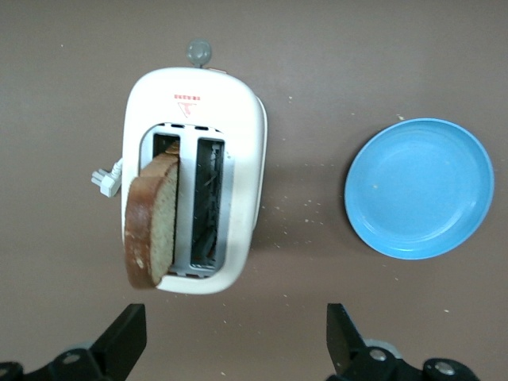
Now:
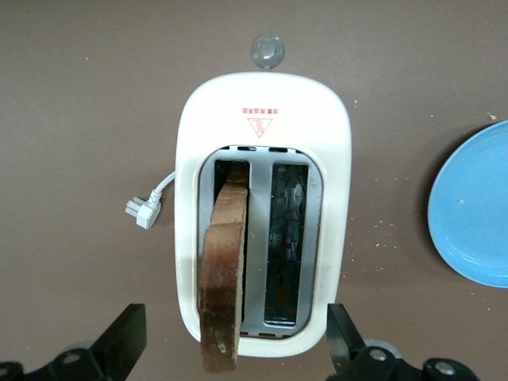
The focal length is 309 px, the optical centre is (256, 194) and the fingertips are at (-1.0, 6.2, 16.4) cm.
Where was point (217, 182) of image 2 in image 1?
[155, 151]
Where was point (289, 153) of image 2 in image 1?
[210, 131]
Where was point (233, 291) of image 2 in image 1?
[148, 221]
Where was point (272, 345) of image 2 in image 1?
[195, 283]
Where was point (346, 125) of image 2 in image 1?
[255, 112]
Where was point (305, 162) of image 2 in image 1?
[222, 139]
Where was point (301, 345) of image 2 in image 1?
[217, 284]
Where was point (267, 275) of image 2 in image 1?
[192, 228]
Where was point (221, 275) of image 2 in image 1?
[140, 209]
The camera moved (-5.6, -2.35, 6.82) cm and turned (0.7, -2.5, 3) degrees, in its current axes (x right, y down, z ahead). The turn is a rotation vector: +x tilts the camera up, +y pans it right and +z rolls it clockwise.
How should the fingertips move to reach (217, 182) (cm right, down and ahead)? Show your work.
In image 1: (155, 151)
Lens distortion: small
With the camera's turn undone = (155, 151) rotated by (-0.7, 2.5, -3) degrees = (168, 160)
Disparity in x = 168 - 217 = -49 px
Pixels from centre = 168 - 256 = -88 px
Depth = (focal length * move right - pixels from centre * move ahead) / disparity = (309 * (-5.6) - (-88) * 6.82) / (-49) = (-1730.4 - (-600.16)) / (-49) = -1130.24 / (-49) = 23.1 cm
Right of the camera = (x - centre x) * depth / focal length = (217 - 256) * 23.1 / 309 = -2.9 cm
Down from the camera = (y - centre y) * depth / focal length = (182 - 194) * 23.1 / 309 = -0.9 cm
From the fingertips = (right, down, depth) - fingertips = (-2.9, -0.9, 23.1) - (-1.0, 6.2, 16.4) = (-1.9, -7.1, 6.7) cm
Between the fingers? no
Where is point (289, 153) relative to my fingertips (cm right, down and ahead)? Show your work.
In image 1: (210, 131)
Lens distortion: small
With the camera's turn undone = (210, 131) rotated by (-0.7, 2.5, -3) degrees = (221, 137)
Disparity in x = 221 - 289 = -68 px
Pixels from centre = 221 - 256 = -35 px
Depth = (focal length * move right - pixels from centre * move ahead) / disparity = (309 * (-5.6) - (-35) * 6.82) / (-68) = (-1730.4 - (-238.7)) / (-68) = -1491.7 / (-68) = 21.9 cm
Right of the camera = (x - centre x) * depth / focal length = (289 - 256) * 21.9 / 309 = 2.3 cm
Down from the camera = (y - centre y) * depth / focal length = (153 - 194) * 21.9 / 309 = -2.9 cm
From the fingertips = (right, down, depth) - fingertips = (2.3, -2.9, 21.9) - (-1.0, 6.2, 16.4) = (3.3, -9.1, 5.5) cm
Between the fingers? no
